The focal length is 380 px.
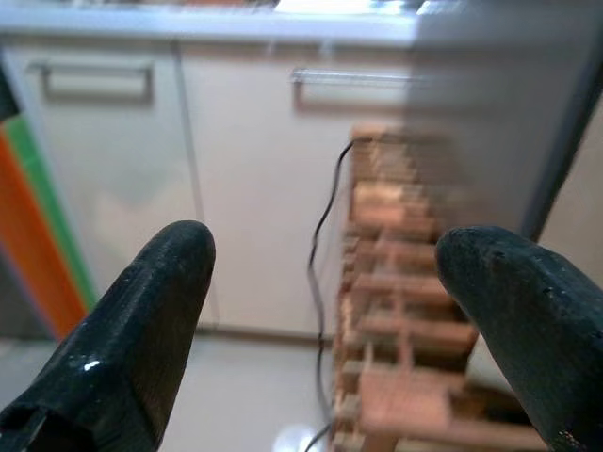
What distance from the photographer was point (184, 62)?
611 mm

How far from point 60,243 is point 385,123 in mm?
737

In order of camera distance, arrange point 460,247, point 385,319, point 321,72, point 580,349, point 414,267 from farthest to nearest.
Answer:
1. point 321,72
2. point 414,267
3. point 385,319
4. point 460,247
5. point 580,349

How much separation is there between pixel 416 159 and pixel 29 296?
848 mm

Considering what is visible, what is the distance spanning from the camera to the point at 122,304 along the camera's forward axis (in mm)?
65

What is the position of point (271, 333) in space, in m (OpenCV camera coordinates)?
(-0.068, 0.277, 0.928)

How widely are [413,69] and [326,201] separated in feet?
0.905

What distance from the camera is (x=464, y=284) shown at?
93mm

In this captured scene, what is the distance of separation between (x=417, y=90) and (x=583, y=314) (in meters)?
0.475

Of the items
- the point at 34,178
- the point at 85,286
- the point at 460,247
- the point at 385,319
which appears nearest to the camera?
the point at 460,247

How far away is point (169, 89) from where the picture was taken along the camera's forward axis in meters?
0.638

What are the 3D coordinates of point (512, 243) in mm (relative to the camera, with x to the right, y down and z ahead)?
(45, 5, 81)

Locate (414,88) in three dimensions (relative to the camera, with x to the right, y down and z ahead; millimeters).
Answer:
(156, -180, 515)

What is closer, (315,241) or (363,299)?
(363,299)

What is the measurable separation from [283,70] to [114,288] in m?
0.585

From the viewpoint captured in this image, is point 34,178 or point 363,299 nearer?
point 363,299

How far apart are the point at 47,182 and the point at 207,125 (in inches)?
14.97

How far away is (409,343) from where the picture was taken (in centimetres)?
28.3

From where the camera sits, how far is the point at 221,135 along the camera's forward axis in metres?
0.671

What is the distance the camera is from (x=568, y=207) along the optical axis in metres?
0.174

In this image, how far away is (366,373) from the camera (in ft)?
0.829

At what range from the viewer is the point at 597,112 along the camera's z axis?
0.508ft

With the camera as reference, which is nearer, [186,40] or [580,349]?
[580,349]
